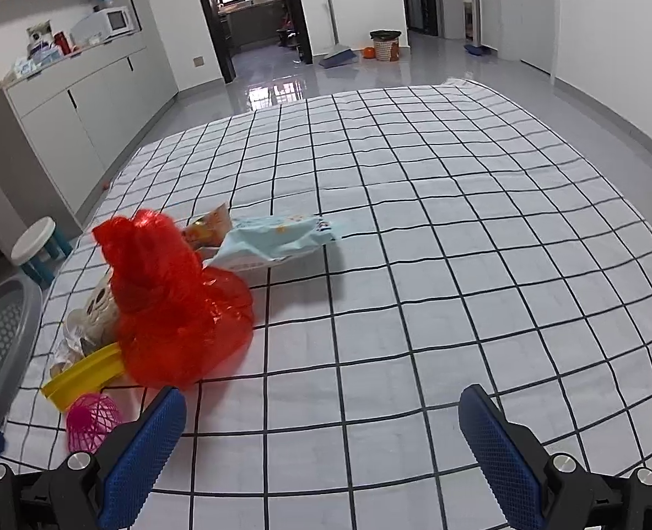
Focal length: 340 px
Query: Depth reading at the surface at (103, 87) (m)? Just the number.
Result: 1.500
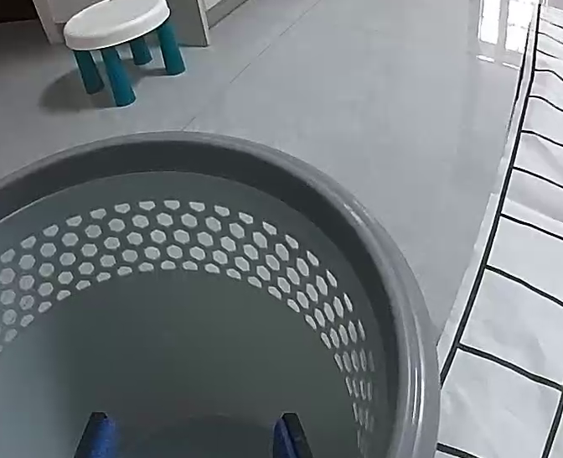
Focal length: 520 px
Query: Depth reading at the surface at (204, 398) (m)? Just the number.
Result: 0.370
